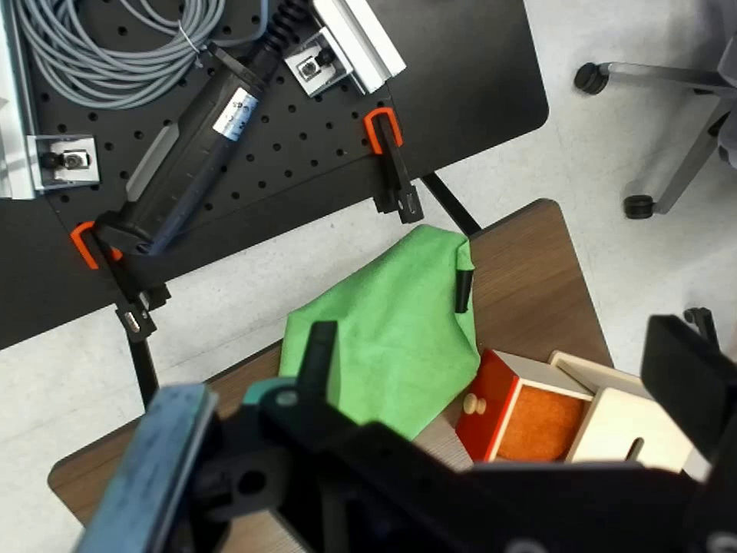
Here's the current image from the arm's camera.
* **open red-fronted drawer (x, y):** [490, 379]
* **point [104, 462] depth estimate (meters):** 0.59
* **Euclidean distance point [679, 386] to point [339, 233] (meters):** 1.19
